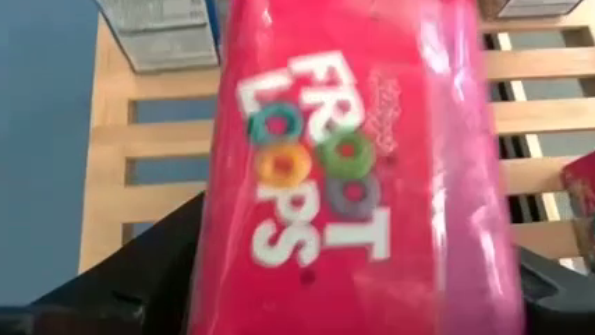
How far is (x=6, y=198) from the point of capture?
340 millimetres

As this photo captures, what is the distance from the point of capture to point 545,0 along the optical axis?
0.21 metres

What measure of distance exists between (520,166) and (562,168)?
1.7 cm

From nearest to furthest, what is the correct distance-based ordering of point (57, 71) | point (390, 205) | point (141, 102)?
point (390, 205) < point (141, 102) < point (57, 71)

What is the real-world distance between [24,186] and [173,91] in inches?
8.78

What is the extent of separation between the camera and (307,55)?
6.5 centimetres

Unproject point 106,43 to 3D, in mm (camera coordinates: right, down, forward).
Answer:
(-87, -56, 200)

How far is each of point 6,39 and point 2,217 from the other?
0.528 ft

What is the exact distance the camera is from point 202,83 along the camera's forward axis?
0.646ft

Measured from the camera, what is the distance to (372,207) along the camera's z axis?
6.0 cm

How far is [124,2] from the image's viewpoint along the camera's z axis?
147 mm

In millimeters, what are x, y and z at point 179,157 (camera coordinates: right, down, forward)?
(-50, -4, 187)

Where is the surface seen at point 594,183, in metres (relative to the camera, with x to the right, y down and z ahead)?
(0.114, 0.006, 0.181)

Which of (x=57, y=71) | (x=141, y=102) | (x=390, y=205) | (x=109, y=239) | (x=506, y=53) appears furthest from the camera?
(x=57, y=71)

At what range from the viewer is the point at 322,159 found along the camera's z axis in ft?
0.20

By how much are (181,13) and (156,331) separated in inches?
4.87

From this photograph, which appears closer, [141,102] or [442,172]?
[442,172]

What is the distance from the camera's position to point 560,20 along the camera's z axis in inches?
8.90

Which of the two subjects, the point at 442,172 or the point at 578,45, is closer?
the point at 442,172

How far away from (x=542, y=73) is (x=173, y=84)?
0.17 m

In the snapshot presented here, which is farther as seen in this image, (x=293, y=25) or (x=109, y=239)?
(x=109, y=239)

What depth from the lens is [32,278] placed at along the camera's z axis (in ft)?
1.06
